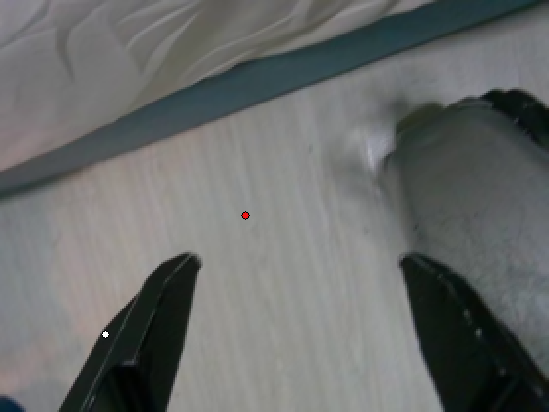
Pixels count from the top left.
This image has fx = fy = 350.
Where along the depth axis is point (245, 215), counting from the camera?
57.8cm
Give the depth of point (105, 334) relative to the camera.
7.1cm
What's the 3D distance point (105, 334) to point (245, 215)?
50.7cm
